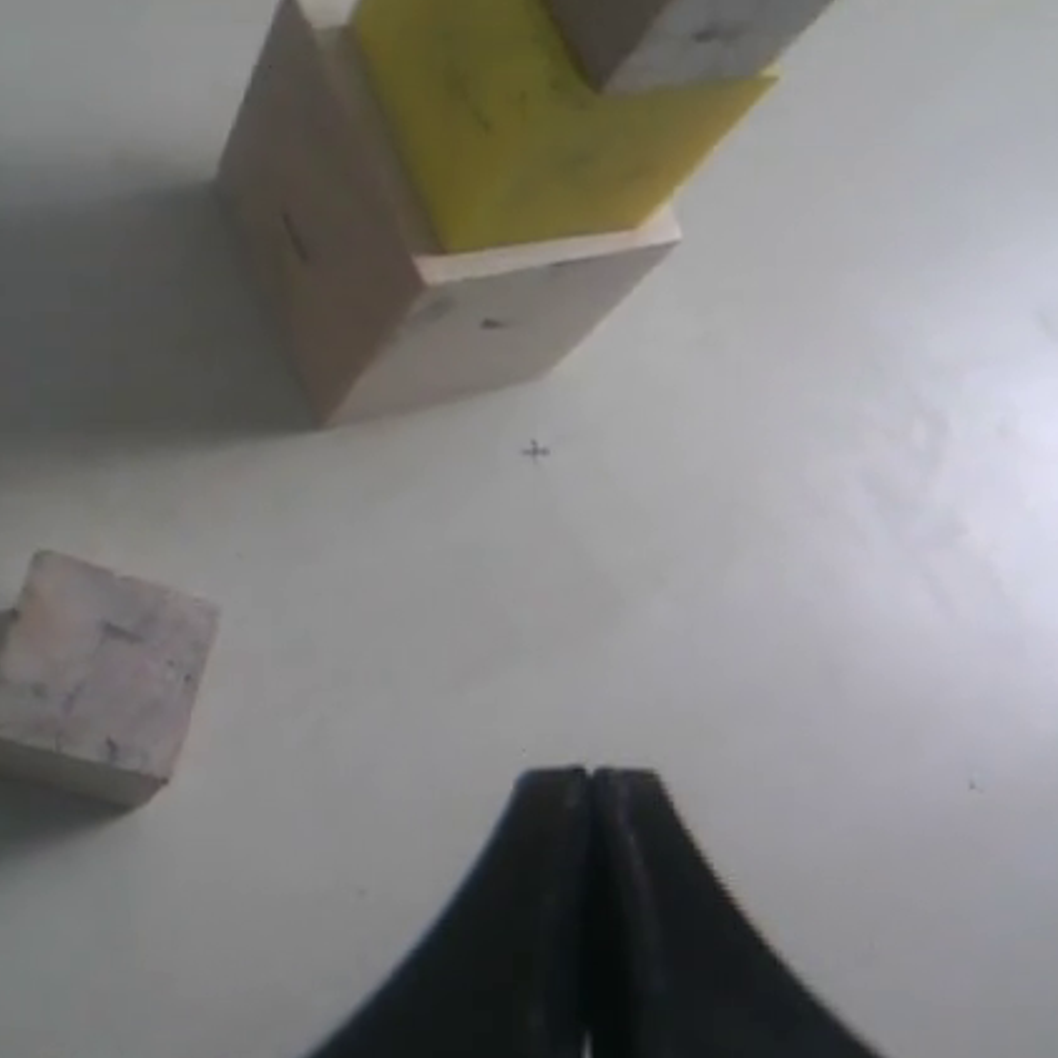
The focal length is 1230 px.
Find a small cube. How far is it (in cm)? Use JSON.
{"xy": [86, 702], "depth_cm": 25.0}
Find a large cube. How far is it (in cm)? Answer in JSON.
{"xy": [395, 322], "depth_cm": 29.2}
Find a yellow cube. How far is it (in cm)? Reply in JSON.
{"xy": [518, 149], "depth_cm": 25.0}
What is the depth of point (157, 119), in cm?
34.9
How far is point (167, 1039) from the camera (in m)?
0.27
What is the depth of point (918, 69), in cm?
53.2
